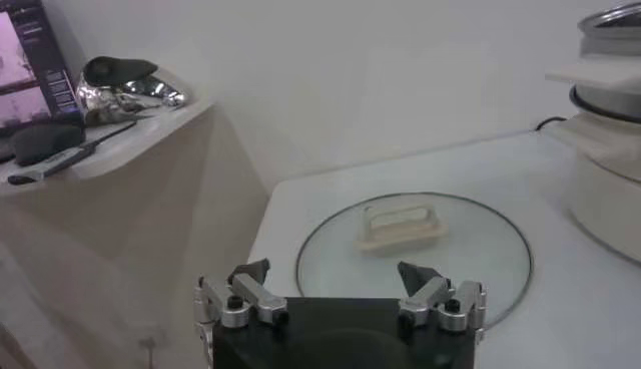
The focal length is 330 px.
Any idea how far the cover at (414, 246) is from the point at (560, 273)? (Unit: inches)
6.2 inches

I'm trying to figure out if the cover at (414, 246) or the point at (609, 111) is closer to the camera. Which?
the point at (609, 111)

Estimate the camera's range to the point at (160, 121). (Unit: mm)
504 millimeters

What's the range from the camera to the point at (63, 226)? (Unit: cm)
81.9 centimeters

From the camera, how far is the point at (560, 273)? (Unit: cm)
33.9 centimeters

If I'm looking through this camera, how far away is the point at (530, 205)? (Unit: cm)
44.7 centimeters

